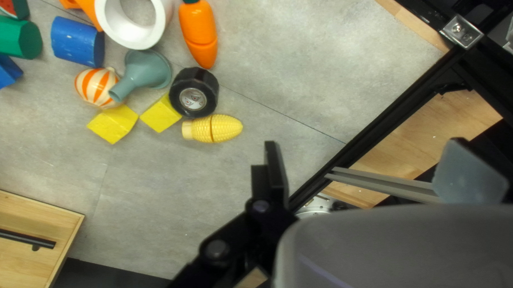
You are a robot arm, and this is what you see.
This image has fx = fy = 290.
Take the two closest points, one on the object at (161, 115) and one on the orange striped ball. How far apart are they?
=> roughly 3cm
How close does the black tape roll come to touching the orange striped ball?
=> roughly 5cm
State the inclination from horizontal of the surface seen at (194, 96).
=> roughly 13°
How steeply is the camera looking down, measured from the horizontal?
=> roughly 47°
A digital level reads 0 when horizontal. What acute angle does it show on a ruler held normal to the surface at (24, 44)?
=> roughly 1°
